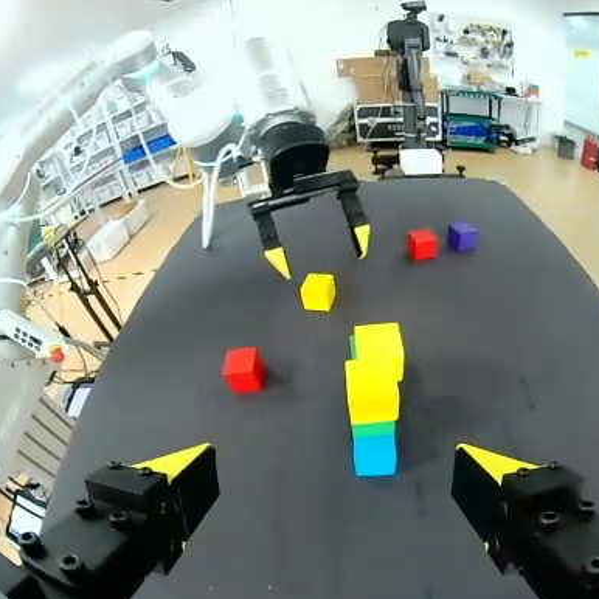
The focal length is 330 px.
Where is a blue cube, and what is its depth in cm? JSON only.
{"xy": [376, 458], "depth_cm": 22.1}
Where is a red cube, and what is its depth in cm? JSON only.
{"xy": [241, 368], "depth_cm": 28.8}
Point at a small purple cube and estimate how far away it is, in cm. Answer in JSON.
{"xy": [463, 236], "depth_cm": 41.7}
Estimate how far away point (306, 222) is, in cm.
53.8
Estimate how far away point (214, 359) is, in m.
0.339
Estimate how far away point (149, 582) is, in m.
0.172
